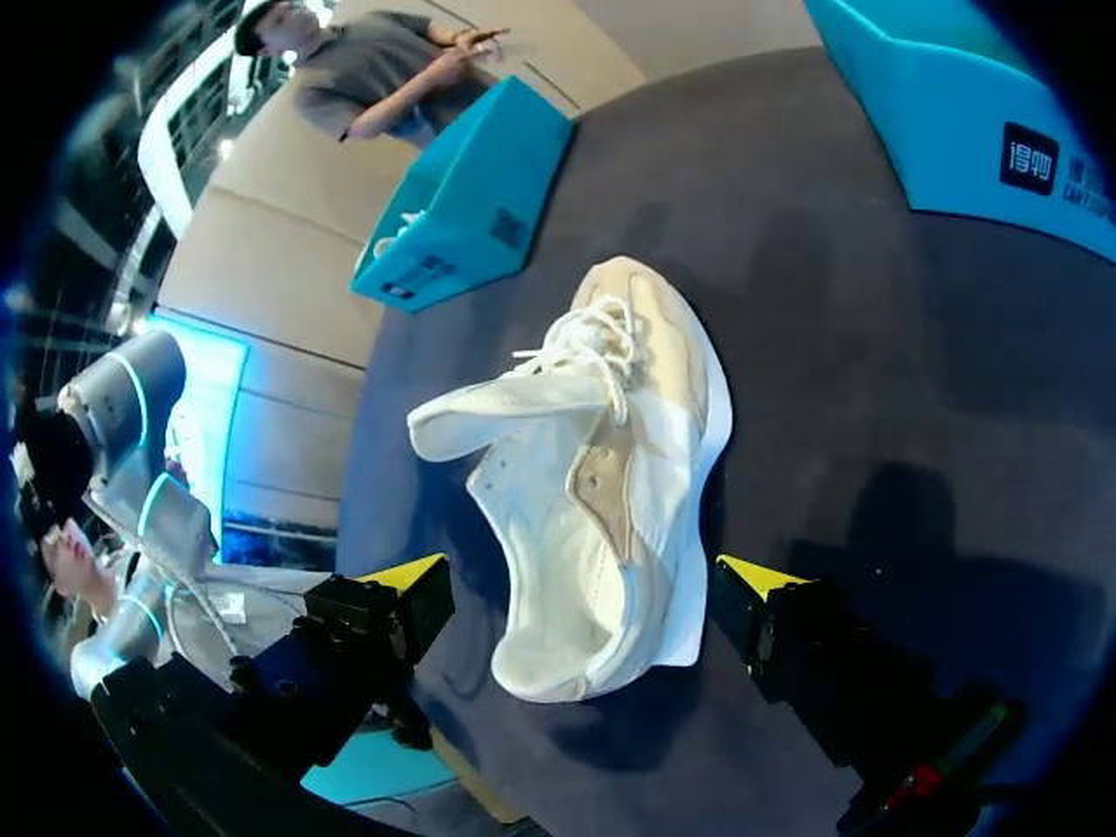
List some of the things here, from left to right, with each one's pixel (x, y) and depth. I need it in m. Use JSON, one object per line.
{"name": "blue plastic bin", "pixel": [464, 215], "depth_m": 0.338}
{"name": "white beige sneaker", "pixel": [609, 435], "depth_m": 0.162}

